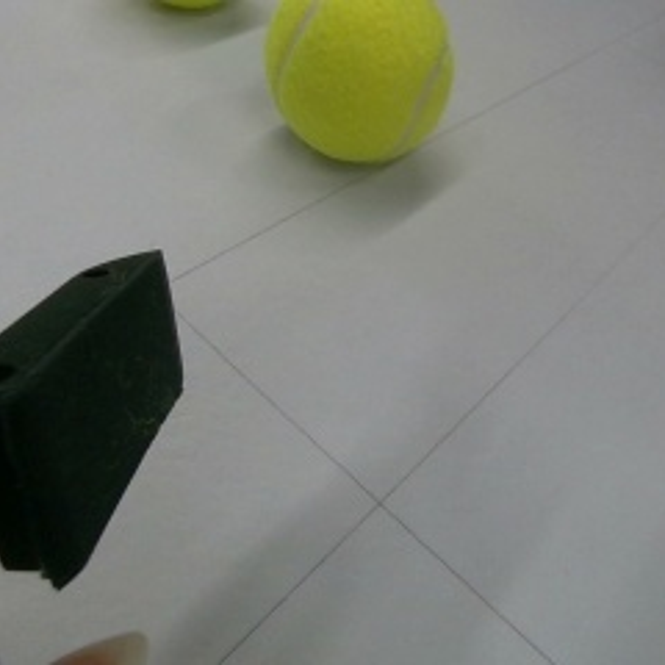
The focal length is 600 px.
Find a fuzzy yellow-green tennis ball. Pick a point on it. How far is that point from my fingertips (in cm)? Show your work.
Where the fingertips would meet: at (431, 306), depth: about 10.8 cm
Fuzzy yellow-green tennis ball: at (358, 51), depth: about 18.5 cm
Ahead = object depth - fingertip depth = 18.5 - 10.8 = 7.7 cm
Right of the fingertips: about -1.9 cm
Down from the fingertips: about -8.2 cm
Straight-line distance = sqrt(ahead^2 + right^2 + down^2) = sqrt(7.7^2 + (-1.9)^2 + (-8.2)^2) = 11.4 cm
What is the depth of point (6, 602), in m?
0.121
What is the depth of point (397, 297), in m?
0.193
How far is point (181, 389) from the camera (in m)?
0.098
